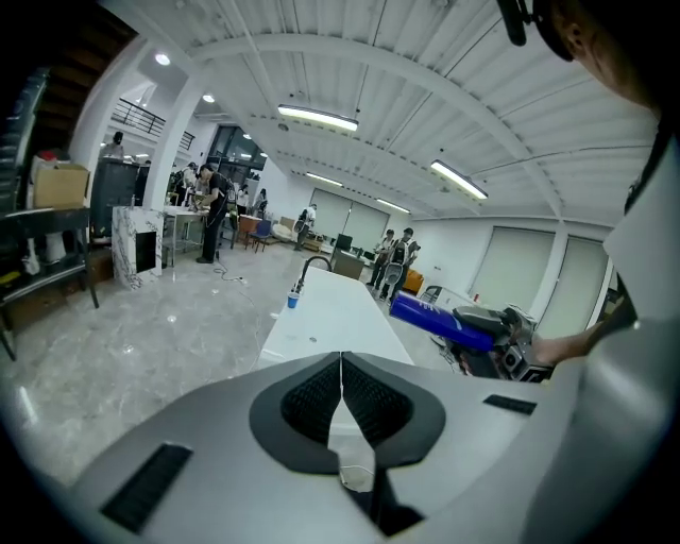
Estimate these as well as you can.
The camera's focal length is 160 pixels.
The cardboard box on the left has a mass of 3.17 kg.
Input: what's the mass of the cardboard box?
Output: The cardboard box has a mass of 3.17 kg.
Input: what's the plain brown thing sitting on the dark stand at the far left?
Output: A cardboard box
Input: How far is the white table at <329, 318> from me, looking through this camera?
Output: 0.96 metres
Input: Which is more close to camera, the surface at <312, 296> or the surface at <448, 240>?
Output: the surface at <312, 296>
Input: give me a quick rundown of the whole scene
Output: A wide fisheye view of a large white indoor space with a shiny grey tiled floor, an arched ceiling beam and lit strip lights. A white table runs out ahead of the gripper, with a person close by on the right next to a second device holding a blue cylinder. Several other people are standing around tables and equipment in the background.
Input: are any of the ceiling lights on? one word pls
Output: Yes
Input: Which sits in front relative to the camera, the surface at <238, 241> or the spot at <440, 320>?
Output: the spot at <440, 320>
